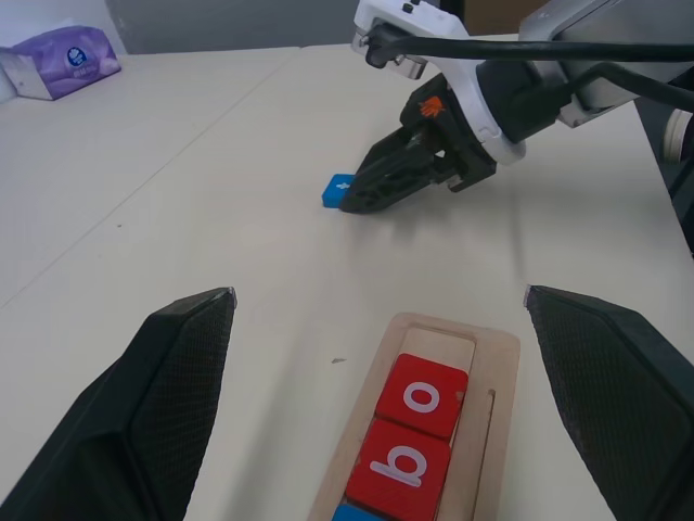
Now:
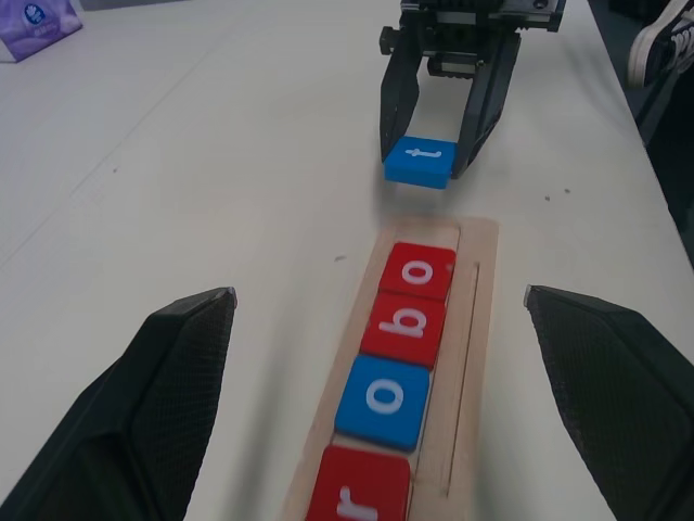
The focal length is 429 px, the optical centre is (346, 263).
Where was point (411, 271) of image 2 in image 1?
[416, 394]
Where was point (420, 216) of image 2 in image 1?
[432, 319]
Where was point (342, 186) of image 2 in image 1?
[350, 270]
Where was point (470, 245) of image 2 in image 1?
[484, 366]
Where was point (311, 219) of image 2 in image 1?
[312, 308]
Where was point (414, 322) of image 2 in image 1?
[413, 464]
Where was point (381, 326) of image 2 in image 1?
[373, 463]
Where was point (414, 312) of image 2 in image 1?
[414, 449]
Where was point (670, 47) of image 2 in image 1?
out of view
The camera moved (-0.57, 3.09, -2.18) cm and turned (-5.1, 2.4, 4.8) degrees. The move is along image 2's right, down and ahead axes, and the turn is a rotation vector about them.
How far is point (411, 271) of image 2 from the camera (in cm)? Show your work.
Same point in image 1: (416, 394)
Lens distortion: small
With the camera's turn undone = (416, 394) rotated by (5.1, -2.4, -4.8) degrees = (405, 347)
Disparity in y = 347 - 271 = 76 px
Pixels from centre = 347 - 263 = 84 px
Depth = (focal length * move down - pixels from centre * move ahead) / disparity = (429 * 3.09 - 84 * (-2.18)) / 76 = (1325.61 - (-183.12)) / 76 = 1508.73 / 76 = 19.9 cm
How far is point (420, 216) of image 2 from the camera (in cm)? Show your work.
Same point in image 1: (432, 319)
Lens distortion: small
With the camera's turn undone = (432, 319) rotated by (5.1, -2.4, -4.8) degrees = (416, 274)
Disparity in y = 274 - 216 = 58 px
Pixels from centre = 274 - 263 = 11 px
Depth = (focal length * move down - pixels from centre * move ahead) / disparity = (429 * 3.09 - 11 * (-2.18)) / 58 = (1325.61 - (-23.98)) / 58 = 1349.59 / 58 = 23.3 cm
